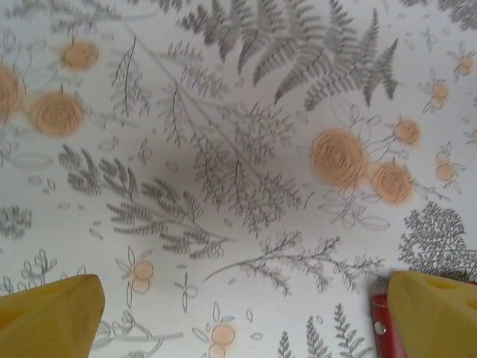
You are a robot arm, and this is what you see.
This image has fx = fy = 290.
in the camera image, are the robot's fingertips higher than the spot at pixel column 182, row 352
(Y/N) Y
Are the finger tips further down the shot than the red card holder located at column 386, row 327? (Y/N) N
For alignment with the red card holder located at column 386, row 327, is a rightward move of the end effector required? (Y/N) Y
